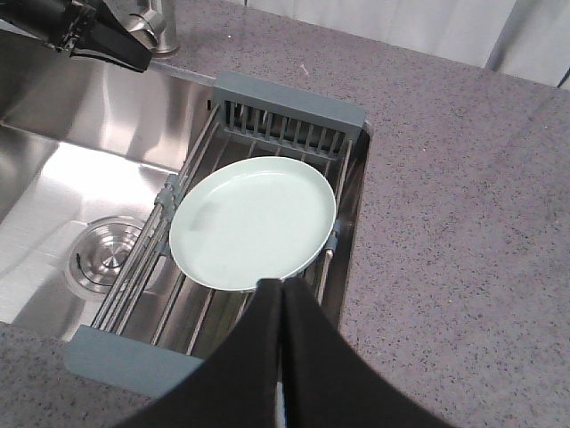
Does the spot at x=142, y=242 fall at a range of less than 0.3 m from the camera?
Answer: no
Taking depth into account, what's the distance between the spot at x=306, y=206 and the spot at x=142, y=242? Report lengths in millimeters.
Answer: 174
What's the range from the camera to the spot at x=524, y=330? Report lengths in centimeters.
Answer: 39.3
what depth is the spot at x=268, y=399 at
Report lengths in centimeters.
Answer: 6.5
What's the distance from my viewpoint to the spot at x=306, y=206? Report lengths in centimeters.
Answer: 48.0
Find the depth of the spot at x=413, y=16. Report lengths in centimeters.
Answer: 61.8
